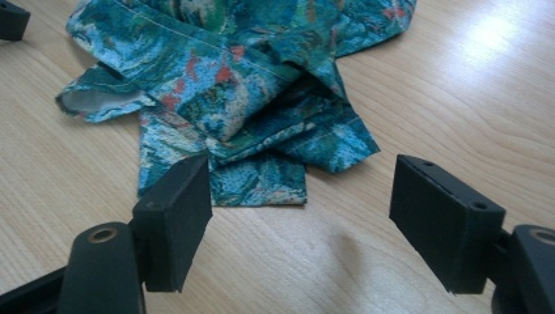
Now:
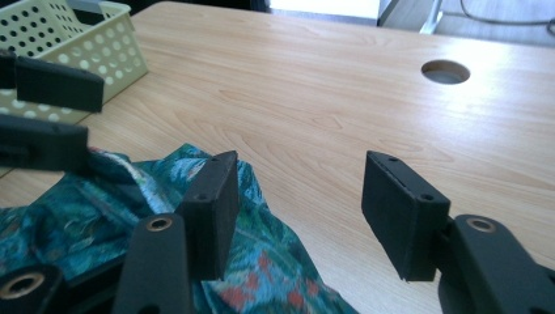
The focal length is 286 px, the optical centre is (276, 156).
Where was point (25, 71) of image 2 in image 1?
moved
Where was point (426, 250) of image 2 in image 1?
on the gripper
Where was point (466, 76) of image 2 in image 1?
out of view
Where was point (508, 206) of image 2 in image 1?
[539, 38]
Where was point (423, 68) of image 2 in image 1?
out of view
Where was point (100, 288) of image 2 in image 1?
on the gripper
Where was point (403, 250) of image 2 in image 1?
on the gripper
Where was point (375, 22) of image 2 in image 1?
out of view
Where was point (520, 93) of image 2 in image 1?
out of view
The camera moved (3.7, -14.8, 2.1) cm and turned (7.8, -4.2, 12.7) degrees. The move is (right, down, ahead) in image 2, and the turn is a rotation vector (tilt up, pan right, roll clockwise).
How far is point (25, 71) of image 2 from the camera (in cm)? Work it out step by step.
Match in image 1: it moved, so can't triangulate
Estimated depth ≈ 15.0 cm
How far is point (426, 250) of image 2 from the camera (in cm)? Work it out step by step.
Match in image 1: it moves with the camera, so can't triangulate
Estimated depth ≈ 7.3 cm
